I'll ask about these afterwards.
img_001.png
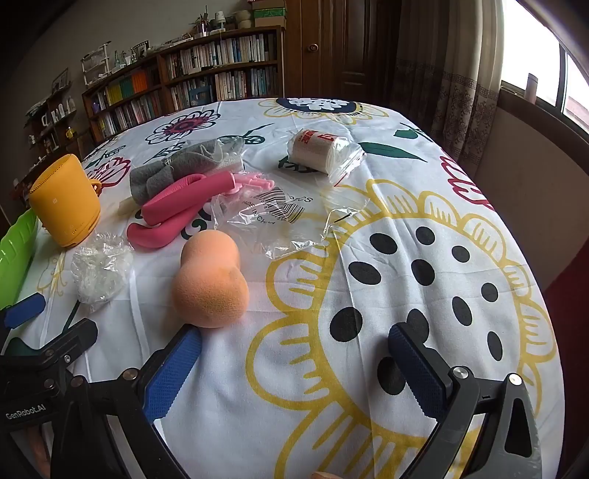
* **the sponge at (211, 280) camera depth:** 95 millimeters
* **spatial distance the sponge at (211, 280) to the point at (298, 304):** 50 millimeters
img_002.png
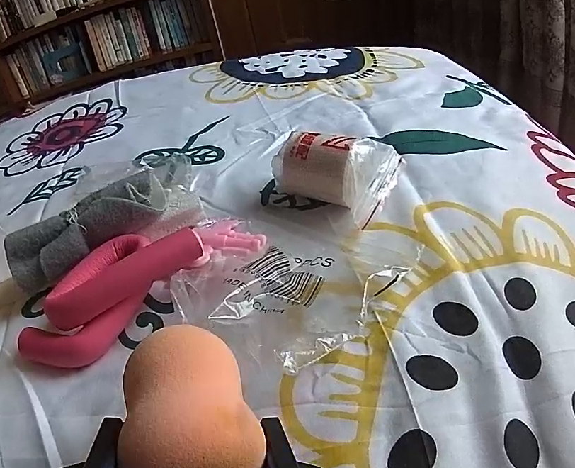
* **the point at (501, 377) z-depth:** 149 millimeters
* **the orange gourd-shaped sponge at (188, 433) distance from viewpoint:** 88 millimeters
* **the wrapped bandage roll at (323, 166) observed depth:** 223 millimeters
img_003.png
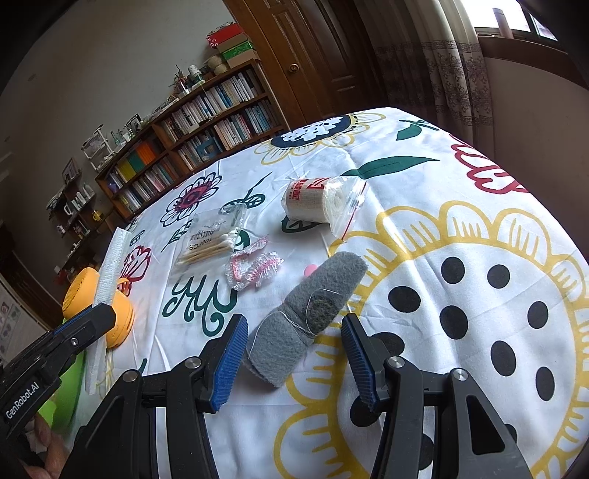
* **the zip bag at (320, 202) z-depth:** 165 millimeters
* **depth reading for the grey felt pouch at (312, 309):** 122 millimeters
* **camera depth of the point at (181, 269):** 232 millimeters
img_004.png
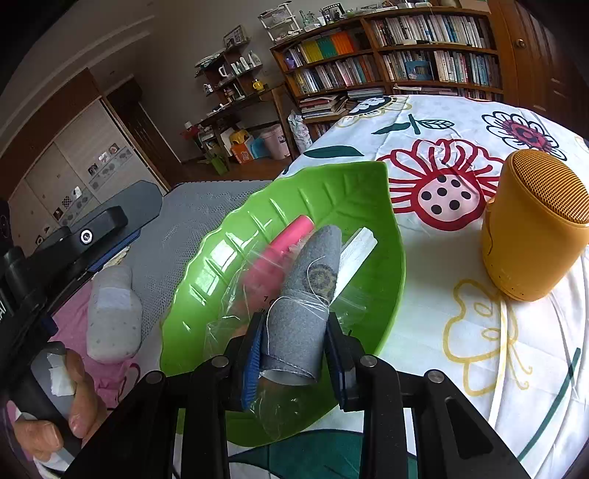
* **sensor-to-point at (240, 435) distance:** 95 millimeters
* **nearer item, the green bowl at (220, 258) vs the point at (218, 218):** the green bowl at (220, 258)
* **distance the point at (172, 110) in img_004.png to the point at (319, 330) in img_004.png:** 4185 millimeters
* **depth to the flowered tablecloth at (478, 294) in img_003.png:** 100 millimeters
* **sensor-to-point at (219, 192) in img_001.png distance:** 149 millimeters
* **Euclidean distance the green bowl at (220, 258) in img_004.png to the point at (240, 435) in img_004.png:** 151 millimeters
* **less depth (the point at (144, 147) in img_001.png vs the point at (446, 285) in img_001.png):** the point at (446, 285) in img_001.png
